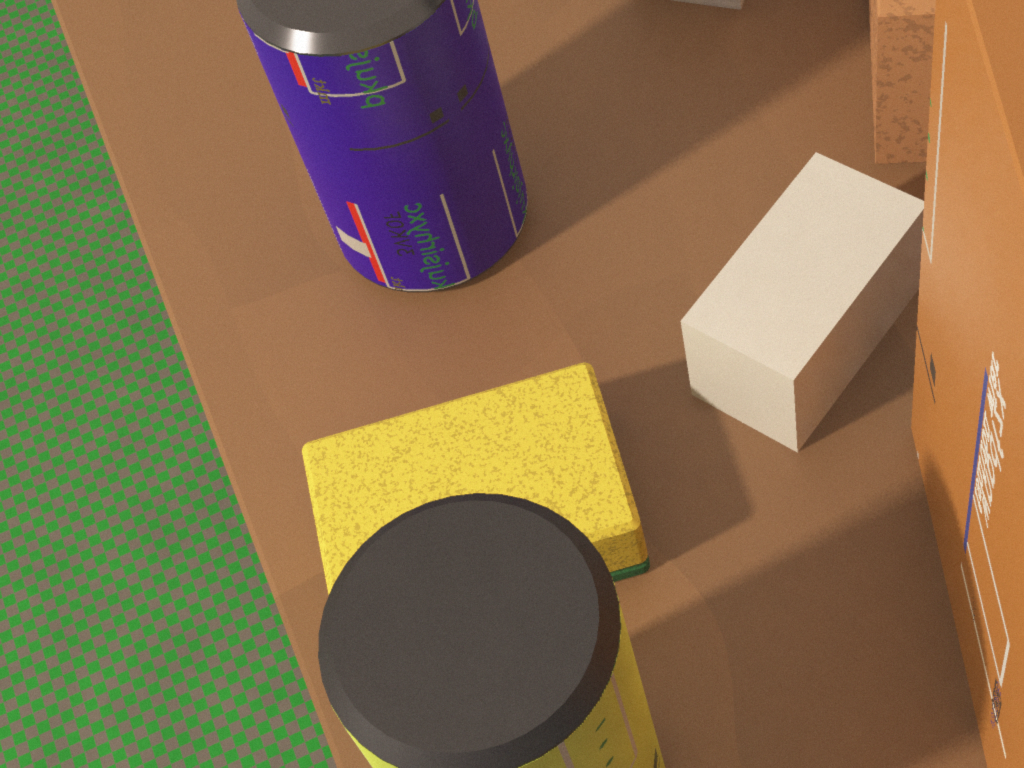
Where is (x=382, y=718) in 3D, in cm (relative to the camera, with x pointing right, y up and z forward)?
(-2.7, -6.9, 35.1)

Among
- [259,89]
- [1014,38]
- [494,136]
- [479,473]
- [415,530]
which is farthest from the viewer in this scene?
[259,89]

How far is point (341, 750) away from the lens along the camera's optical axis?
480 mm

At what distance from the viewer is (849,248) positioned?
0.491 meters

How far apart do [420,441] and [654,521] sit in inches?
2.89

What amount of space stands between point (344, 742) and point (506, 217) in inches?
6.89

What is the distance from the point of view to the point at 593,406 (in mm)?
490

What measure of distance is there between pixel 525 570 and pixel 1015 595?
0.105 metres

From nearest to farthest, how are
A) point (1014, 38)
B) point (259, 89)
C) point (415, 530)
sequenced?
point (1014, 38), point (415, 530), point (259, 89)

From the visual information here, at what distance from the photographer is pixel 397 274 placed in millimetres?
548

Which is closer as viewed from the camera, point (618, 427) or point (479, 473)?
point (479, 473)

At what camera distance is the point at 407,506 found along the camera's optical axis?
48.3 cm

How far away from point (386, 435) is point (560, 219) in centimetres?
11.3

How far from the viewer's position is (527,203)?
1.857ft

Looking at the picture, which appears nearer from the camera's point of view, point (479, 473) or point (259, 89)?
point (479, 473)

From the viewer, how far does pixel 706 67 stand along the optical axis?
591 millimetres

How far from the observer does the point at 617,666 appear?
35.6cm

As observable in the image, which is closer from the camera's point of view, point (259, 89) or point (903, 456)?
point (903, 456)

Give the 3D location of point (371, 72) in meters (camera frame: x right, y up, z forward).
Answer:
(-0.039, 0.086, 0.467)

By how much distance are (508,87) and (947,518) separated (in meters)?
0.237

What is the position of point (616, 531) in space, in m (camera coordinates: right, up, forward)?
(0.029, -0.041, 0.469)

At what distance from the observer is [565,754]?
352mm

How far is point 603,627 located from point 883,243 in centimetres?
18.6
